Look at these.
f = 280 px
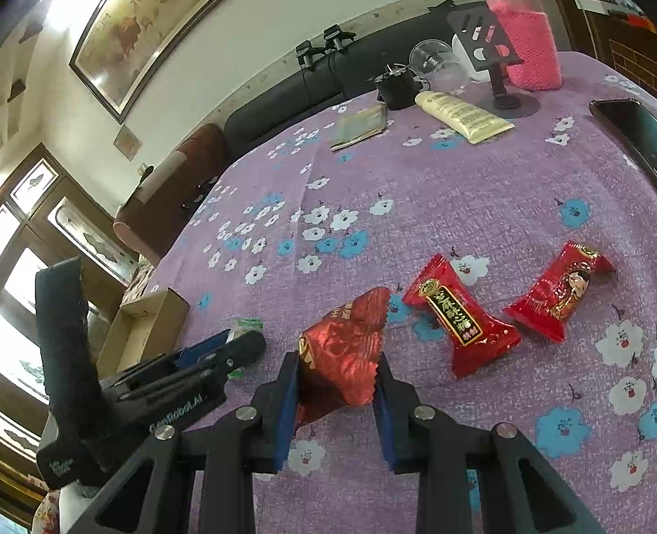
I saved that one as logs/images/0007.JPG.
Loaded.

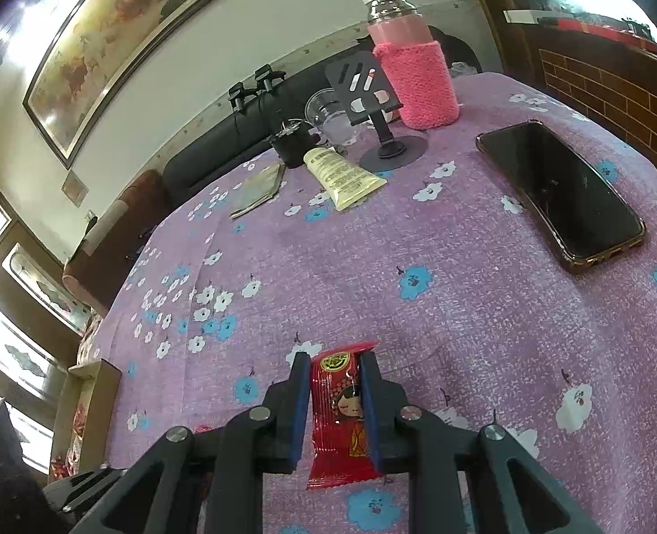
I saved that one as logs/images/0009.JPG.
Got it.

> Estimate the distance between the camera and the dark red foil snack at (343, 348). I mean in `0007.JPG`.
0.102 metres.
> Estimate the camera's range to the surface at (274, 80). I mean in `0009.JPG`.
1.174 metres.
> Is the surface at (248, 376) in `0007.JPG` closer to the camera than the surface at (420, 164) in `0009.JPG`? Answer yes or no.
Yes.
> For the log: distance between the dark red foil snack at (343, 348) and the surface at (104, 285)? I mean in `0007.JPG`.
3.347 metres.
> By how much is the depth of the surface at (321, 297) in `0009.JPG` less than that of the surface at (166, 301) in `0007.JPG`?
0.087 metres.
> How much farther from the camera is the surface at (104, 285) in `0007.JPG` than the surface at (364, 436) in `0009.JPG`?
2.224 metres.
